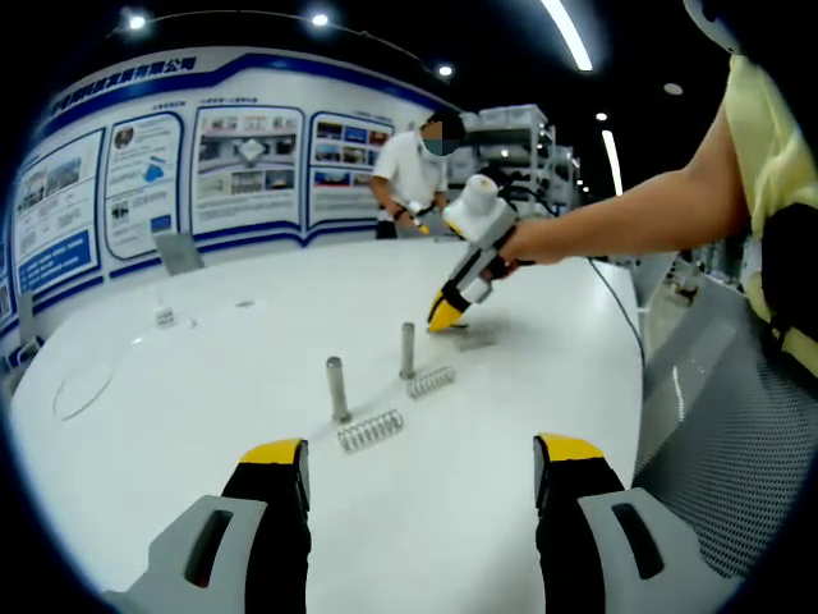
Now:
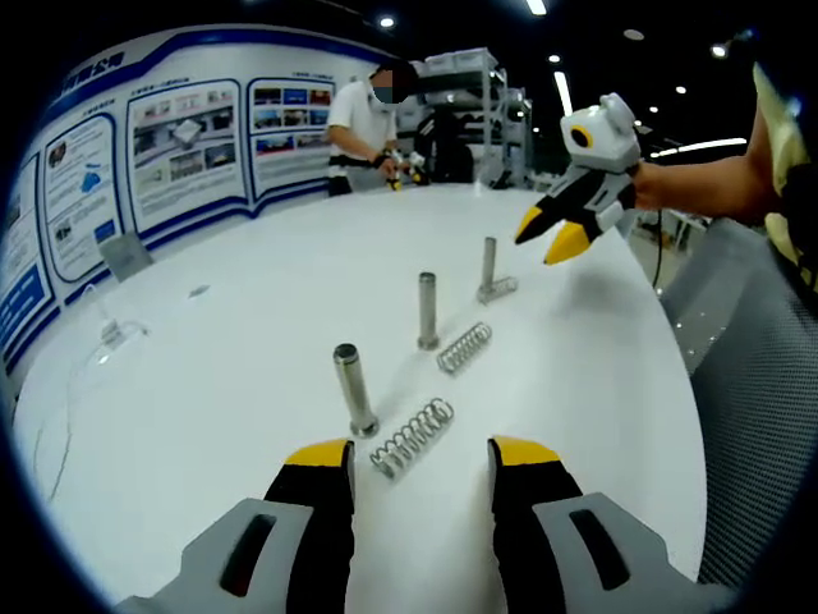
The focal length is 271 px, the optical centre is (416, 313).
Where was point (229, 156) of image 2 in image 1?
[288, 182]
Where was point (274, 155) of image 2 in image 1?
[330, 189]
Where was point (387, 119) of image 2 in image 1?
[439, 170]
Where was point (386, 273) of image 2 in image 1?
[398, 318]
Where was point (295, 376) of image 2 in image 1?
[307, 379]
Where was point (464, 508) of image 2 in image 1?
[385, 480]
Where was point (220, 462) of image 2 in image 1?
[238, 419]
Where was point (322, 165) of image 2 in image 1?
[374, 207]
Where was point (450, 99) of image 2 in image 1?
[504, 153]
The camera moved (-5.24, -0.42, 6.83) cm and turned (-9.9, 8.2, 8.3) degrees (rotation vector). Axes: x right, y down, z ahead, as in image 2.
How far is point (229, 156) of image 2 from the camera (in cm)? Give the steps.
Match in image 1: (288, 182)
Lens distortion: too large to triangulate
Estimated depth ≈ 141.6 cm
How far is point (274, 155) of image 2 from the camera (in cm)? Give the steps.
Match in image 1: (330, 189)
Lens distortion: too large to triangulate
Estimated depth ≈ 173.3 cm
